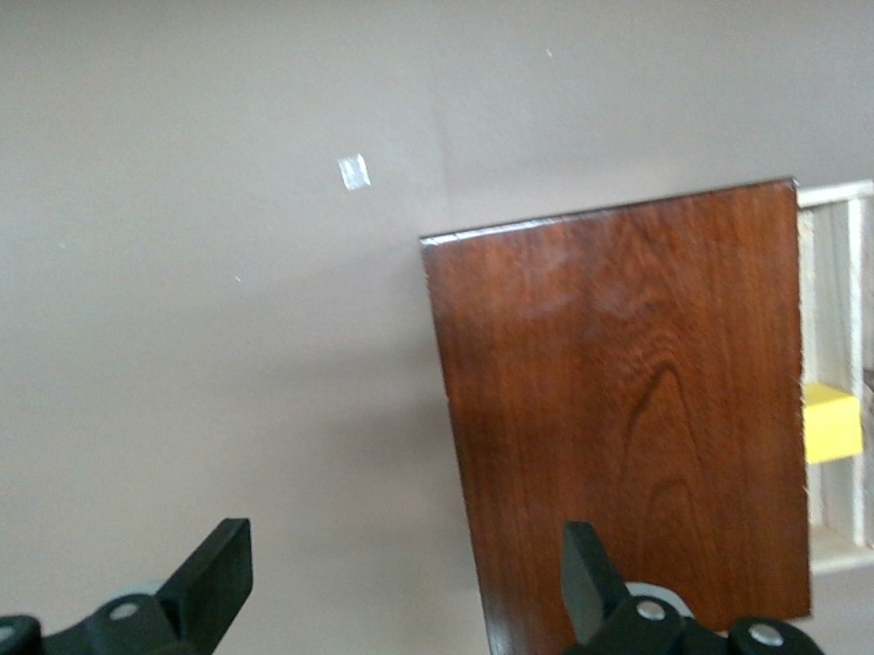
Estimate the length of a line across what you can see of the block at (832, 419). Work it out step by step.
Actual size ~ 6.1 cm
Edge pixels: (831, 387), (834, 461)
Size in pixels = sqrt((834 - 831)**2 + (461 - 387)**2) = 74 px
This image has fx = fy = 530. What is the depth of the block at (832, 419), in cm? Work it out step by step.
Depth = focal length * actual size / size in pixels = 530 * 6.1 / 74 = 43.7 cm
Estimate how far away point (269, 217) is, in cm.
54.8
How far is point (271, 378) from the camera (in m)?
0.580
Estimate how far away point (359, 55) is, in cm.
52.2
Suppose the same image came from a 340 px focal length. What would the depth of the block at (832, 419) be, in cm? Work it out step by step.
Depth = focal length * actual size / size in pixels = 340 * 6.1 / 74 = 28.0 cm
